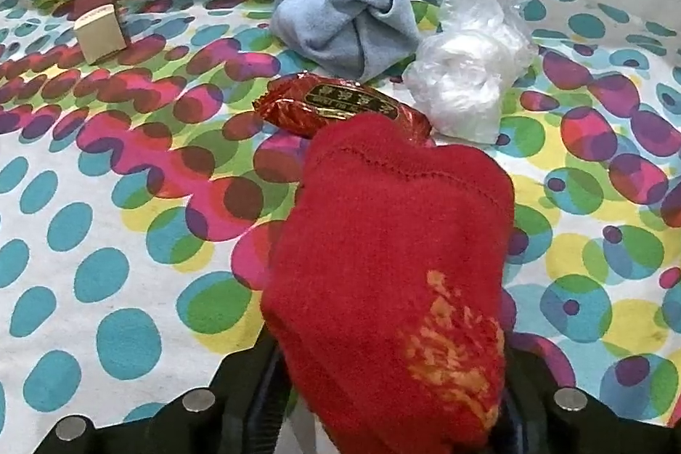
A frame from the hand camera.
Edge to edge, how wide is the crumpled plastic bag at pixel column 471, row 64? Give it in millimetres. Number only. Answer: 40
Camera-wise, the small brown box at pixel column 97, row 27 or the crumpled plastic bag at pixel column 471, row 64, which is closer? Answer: crumpled plastic bag
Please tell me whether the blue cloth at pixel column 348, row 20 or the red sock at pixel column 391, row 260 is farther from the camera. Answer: blue cloth
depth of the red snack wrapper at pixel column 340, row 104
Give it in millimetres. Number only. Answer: 163
